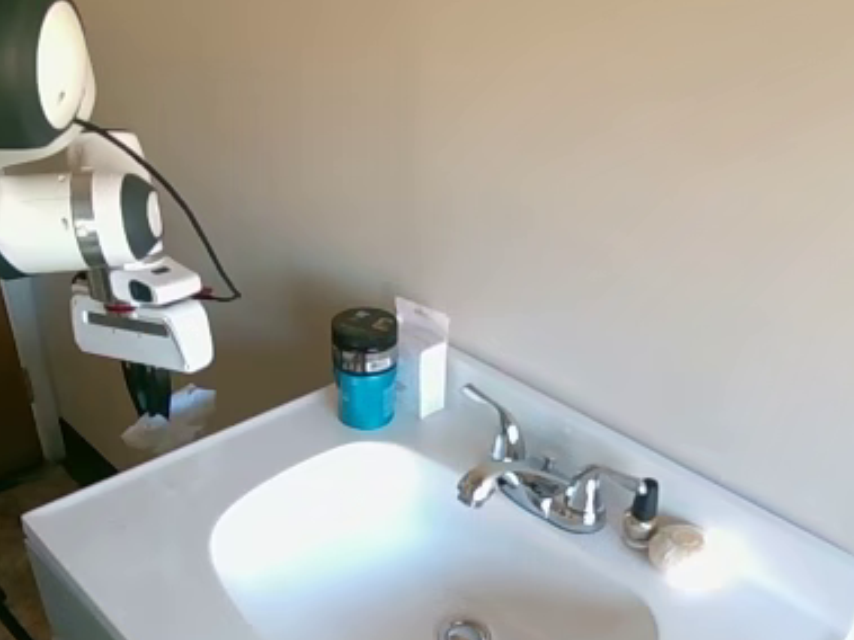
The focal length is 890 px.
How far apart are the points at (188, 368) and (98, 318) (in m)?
0.15
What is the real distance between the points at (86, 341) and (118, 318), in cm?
7.3
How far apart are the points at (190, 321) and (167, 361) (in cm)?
5.7
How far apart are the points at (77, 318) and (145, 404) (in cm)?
12.7
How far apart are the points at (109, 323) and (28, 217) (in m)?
0.20
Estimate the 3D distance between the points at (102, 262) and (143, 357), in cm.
15.7
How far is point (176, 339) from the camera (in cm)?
96.1
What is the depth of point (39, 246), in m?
0.85
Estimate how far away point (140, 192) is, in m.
0.87
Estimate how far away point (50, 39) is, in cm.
47.7
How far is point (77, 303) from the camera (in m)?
1.04
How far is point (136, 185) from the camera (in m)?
0.87
